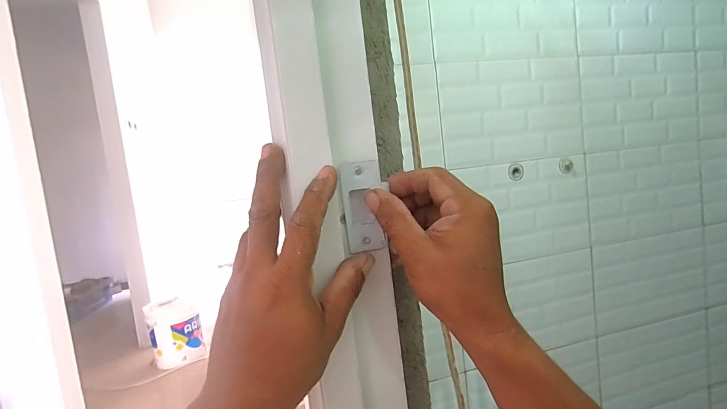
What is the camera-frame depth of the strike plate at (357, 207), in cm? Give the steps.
Edge pixels: (363, 160), (369, 251)
Physical size across the line of sight ≈ 7.1 cm
Size in pixels = sqrt((369 - 363)^2 + (251 - 160)^2) = 91 px
Focal length ≈ 360 px
Depth = focal length * physical size / size in pixels = 360 * 7.1 / 91 = 28.1 cm
